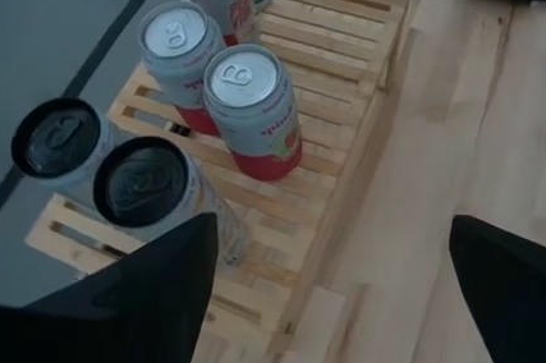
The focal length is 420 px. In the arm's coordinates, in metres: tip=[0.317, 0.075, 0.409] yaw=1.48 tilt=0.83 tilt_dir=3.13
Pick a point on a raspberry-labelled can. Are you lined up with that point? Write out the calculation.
Raspberry-labelled can: at (179, 33)
Going straight down, the gripper lands at: (348, 346)
Gap right in the picture ≈ -0.116 m
Gap up in the picture ≈ 0.199 m
Picture right, in the arm's axes = (cos(yaw), sin(yaw)) = (cos(1.48), sin(1.48)) = (0.091, 0.996)
Picture up, in the arm's axes = (-sin(yaw), cos(yaw)) = (-0.996, 0.091)
Move = gap right × picture right + gap up × picture up = -0.116 × (0.091, 0.996) + 0.199 × (-0.996, 0.091) = (-0.209, -0.097) m
Target = tip + move = (0.317, 0.075) + (-0.209, -0.097) = (0.108, -0.022) m
Distance to move = √((-0.209)² + (-0.097)²) = 0.230 m
Lined up (within 0.02 m)? 0.230 ≥ 0.02, so no
